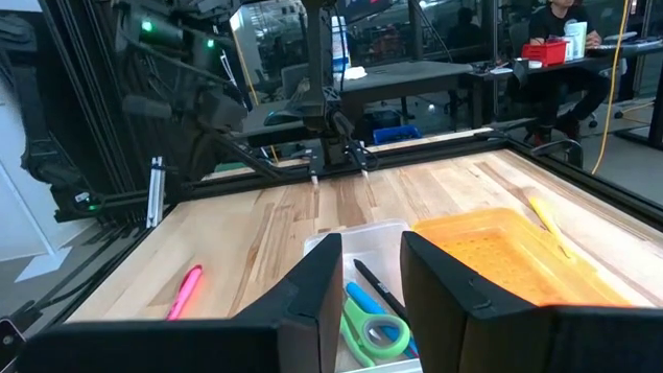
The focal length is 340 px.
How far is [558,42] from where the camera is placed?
2.174 metres

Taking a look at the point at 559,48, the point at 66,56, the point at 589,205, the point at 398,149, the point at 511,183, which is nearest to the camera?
the point at 589,205

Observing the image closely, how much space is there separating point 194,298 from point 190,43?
35.1cm

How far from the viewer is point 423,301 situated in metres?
0.079

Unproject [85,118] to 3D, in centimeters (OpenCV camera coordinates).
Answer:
(-188.2, -51.8, 258.4)

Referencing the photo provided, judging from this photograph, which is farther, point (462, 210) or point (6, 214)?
point (6, 214)

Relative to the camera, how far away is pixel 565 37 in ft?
7.208

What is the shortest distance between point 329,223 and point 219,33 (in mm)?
335

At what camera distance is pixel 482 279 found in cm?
6.9

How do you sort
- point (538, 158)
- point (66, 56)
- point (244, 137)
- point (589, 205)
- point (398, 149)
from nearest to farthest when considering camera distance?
point (589, 205), point (538, 158), point (398, 149), point (244, 137), point (66, 56)

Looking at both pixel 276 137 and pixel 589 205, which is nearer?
pixel 589 205

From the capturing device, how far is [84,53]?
2.397 meters

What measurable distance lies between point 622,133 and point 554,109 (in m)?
1.069

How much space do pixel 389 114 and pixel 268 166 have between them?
2.779 meters

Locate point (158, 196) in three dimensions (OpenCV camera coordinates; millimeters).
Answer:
(-356, 21, 696)

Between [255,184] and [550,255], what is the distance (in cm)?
57.0

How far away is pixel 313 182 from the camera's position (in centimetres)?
72.3

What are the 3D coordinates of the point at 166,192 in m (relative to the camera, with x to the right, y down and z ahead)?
(-0.359, 0.014, 0.738)

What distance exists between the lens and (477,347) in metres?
0.055

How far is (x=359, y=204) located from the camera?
59.3 cm

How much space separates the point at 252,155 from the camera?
74.2 cm

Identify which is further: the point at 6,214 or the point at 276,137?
the point at 6,214

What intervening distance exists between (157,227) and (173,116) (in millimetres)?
263
